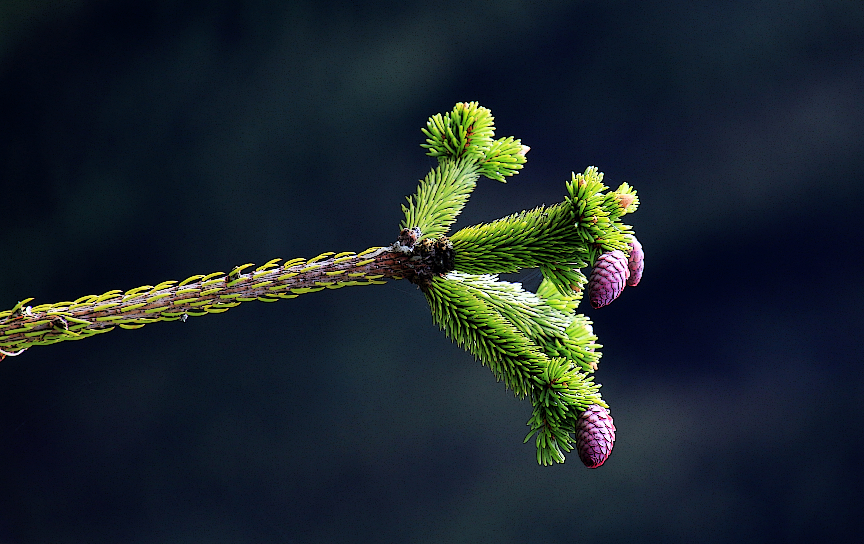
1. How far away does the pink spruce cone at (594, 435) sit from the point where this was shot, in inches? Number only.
16.8
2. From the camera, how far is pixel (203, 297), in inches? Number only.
17.1
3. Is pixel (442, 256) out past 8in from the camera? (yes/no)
yes
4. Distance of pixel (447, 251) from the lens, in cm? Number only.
45.6
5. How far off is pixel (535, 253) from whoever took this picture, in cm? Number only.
44.8
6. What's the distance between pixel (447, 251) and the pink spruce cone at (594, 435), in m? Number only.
0.101
